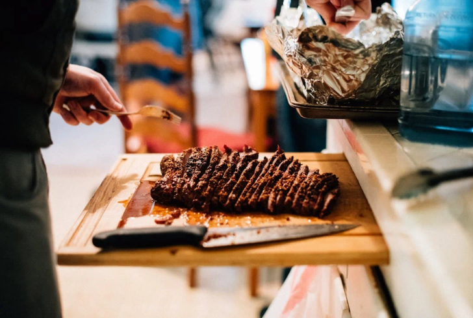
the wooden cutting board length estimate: 0.391 m
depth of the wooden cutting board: 0.764 m
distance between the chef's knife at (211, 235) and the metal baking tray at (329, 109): 0.267 m
